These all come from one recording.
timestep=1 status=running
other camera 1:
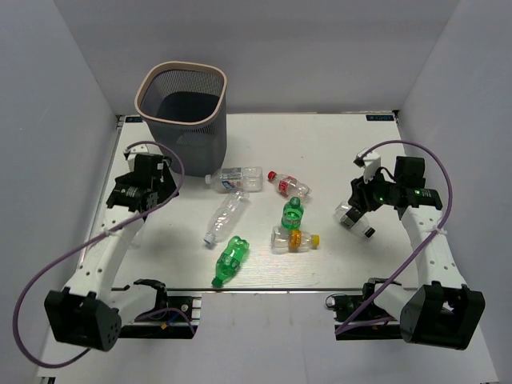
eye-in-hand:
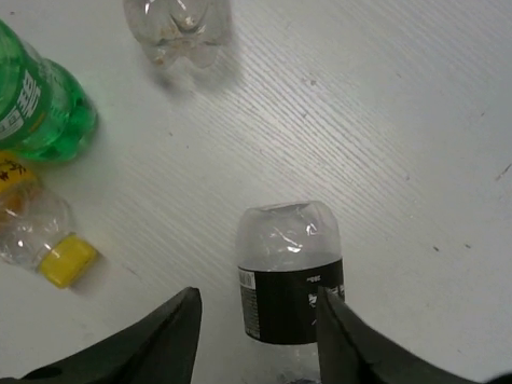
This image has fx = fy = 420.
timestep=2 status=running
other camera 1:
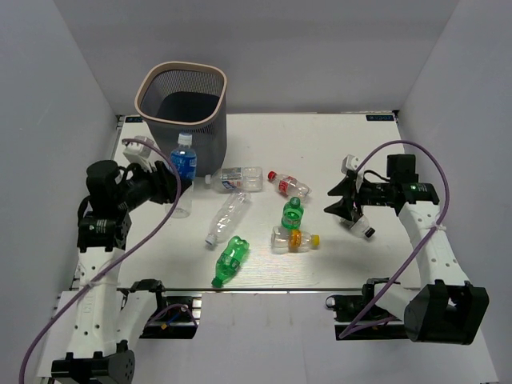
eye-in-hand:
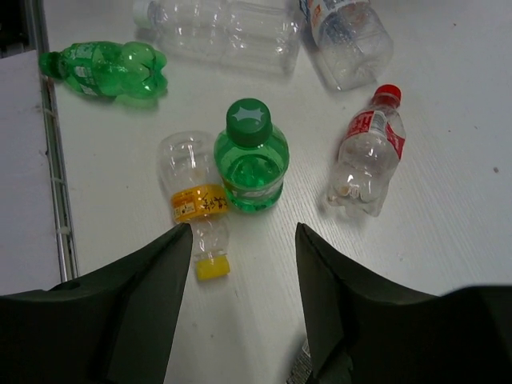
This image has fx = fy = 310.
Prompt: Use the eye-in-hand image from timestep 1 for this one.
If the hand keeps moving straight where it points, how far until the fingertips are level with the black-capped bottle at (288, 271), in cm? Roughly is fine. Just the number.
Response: 6

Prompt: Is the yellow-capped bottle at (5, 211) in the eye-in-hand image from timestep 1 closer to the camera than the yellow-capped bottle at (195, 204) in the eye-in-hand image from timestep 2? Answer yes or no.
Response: yes

